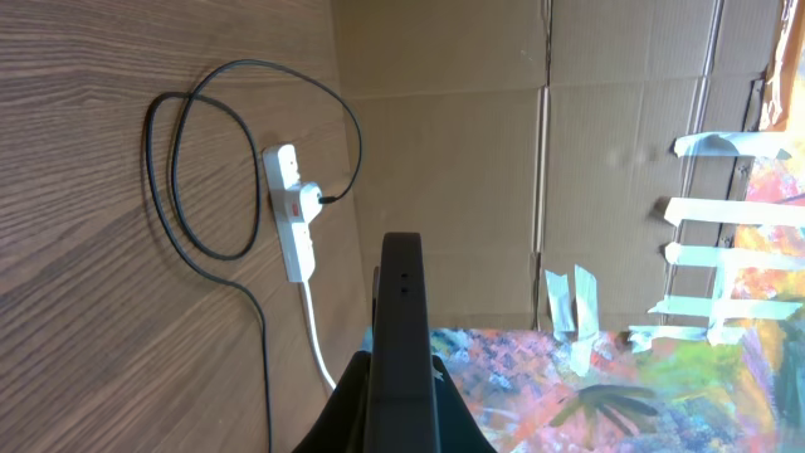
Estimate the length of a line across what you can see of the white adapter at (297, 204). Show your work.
Actual size ≈ 20.6 cm
Opposite edges: (286, 145), (311, 274)
Size in the image = √((311 − 286)² + (274 − 145)²) = 131 px
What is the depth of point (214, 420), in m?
0.44
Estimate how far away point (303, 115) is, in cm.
69.9
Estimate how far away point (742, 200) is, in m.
0.89
